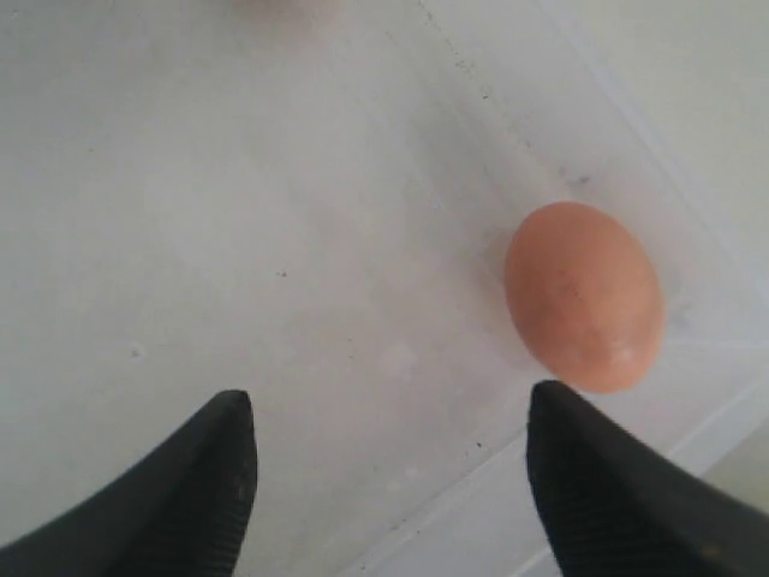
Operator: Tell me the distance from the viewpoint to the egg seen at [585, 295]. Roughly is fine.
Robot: 0.16 m
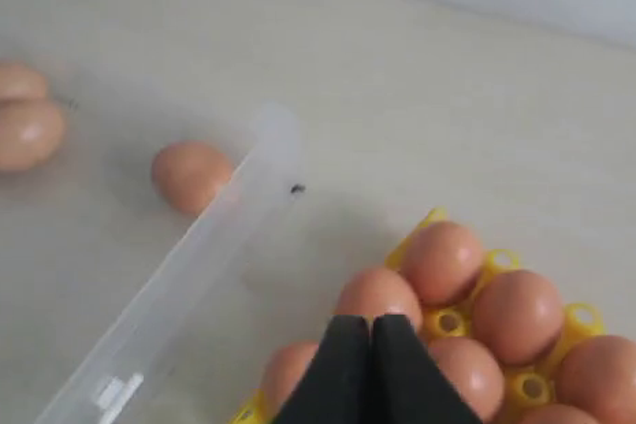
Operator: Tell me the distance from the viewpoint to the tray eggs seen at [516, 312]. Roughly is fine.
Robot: 0.31 m
